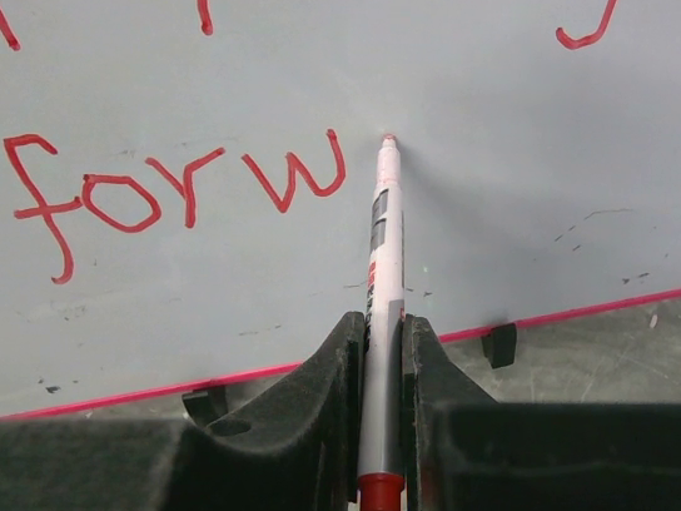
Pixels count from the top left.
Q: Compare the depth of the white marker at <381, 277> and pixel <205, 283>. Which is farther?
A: pixel <205, 283>
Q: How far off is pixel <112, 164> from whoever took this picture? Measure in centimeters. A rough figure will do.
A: 19 centimeters
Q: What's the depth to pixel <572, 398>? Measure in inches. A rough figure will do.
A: 12 inches
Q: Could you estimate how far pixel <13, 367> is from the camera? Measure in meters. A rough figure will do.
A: 0.26 meters
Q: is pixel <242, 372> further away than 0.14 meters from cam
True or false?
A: true
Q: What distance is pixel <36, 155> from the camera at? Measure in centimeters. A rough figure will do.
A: 19 centimeters
